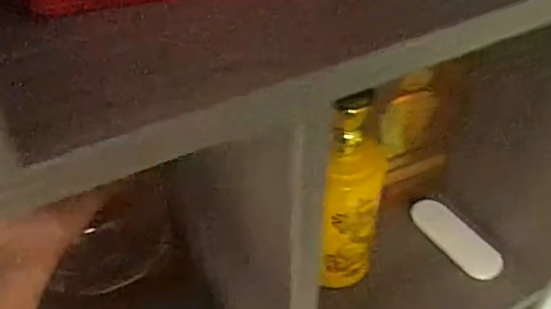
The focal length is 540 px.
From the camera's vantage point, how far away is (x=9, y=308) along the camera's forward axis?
326 mm

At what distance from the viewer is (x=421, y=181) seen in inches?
27.07

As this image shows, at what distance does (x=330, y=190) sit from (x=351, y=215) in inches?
1.22

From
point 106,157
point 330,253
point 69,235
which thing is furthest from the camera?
point 330,253

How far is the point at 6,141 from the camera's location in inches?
6.41

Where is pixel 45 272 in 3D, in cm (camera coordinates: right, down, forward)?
(-15.1, 7.8, 35.3)

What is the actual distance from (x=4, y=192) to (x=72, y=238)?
21.9cm

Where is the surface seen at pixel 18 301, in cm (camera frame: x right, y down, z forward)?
(-15.9, 9.1, 33.2)

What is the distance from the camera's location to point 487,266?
59.8cm

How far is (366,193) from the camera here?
0.502m

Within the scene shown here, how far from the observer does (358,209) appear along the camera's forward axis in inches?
19.97

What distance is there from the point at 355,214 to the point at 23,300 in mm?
294

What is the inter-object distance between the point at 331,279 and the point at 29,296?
0.311 metres

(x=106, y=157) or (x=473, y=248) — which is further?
(x=473, y=248)

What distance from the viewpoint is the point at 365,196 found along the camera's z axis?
0.503 meters

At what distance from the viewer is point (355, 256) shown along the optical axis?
552 mm

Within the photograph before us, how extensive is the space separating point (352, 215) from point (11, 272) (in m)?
0.295

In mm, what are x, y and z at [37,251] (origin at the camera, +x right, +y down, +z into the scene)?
(-158, 65, 357)

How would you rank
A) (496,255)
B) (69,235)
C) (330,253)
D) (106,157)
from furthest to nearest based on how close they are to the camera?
(496,255) > (330,253) > (69,235) > (106,157)

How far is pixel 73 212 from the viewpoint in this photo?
1.244ft

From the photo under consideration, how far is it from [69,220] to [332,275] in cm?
28.5

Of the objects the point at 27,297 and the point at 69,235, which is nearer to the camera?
the point at 27,297

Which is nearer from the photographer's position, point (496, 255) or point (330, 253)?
point (330, 253)
